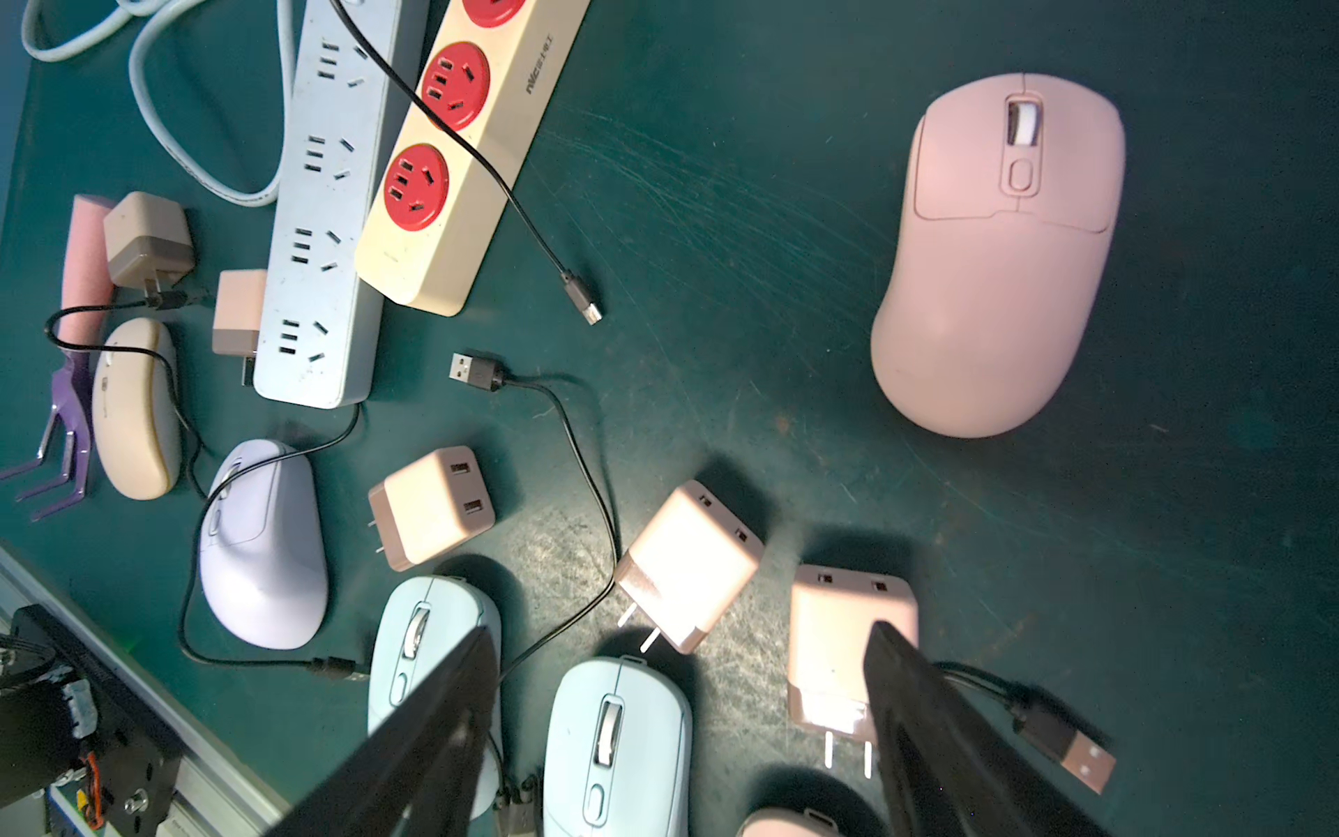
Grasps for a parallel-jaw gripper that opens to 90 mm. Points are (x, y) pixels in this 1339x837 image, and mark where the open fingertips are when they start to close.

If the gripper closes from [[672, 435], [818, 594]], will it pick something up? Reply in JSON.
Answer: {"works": false, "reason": "blocked"}

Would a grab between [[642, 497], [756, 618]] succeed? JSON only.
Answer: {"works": true}

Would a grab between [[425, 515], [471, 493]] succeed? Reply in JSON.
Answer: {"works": false, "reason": "too_narrow"}

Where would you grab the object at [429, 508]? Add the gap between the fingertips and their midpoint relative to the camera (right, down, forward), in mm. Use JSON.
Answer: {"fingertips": [[411, 453], [487, 559]], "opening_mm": 66, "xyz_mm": [-110, 51, 233]}

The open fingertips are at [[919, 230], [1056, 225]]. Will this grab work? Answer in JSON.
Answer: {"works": false, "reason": "too_narrow"}

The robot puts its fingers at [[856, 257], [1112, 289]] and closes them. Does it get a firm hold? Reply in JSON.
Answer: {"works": true}

